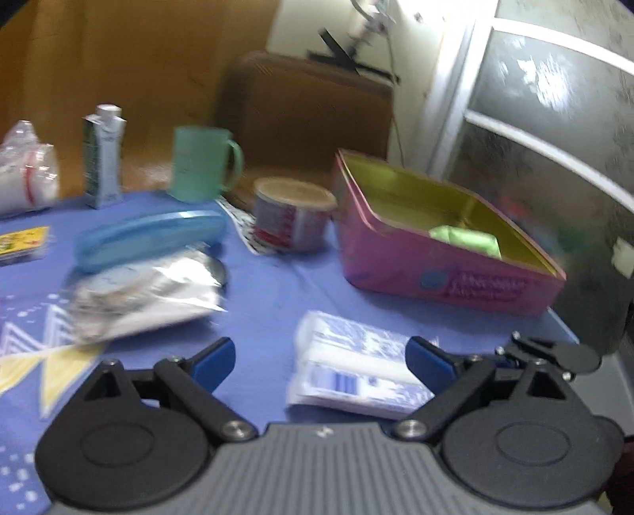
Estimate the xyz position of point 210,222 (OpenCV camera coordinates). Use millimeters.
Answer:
(-100, -43, 244)

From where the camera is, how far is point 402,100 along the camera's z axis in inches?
22.90

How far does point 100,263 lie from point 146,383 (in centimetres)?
15.7

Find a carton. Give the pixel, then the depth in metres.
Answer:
(103,155), 0.268 metres

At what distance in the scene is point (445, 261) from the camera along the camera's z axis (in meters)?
0.259

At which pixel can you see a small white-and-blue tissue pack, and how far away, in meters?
(348, 369), 0.175 meters

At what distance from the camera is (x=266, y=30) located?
35.6 centimetres

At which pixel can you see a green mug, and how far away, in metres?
(202, 162), 0.350 metres

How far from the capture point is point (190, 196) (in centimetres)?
36.6

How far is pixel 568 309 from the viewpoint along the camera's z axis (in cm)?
44.7

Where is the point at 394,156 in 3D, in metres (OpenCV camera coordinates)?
(0.174, -0.284, 0.676)

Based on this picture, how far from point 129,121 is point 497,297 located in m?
0.565

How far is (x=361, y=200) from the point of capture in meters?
0.283

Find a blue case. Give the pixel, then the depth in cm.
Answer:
(150, 237), 20.6 cm

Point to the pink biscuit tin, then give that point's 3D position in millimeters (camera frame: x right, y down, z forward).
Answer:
(436, 277), at (107, 5, 270)

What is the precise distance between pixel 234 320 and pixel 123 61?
1.385 feet

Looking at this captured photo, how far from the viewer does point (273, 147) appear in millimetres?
466

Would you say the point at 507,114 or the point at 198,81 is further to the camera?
the point at 507,114

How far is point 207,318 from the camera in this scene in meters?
0.199

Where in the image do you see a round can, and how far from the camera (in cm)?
(294, 214), 27.7 cm

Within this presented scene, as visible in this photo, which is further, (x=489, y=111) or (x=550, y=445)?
(x=489, y=111)

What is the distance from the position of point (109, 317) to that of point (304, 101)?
1.468ft

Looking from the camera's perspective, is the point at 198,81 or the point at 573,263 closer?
the point at 198,81
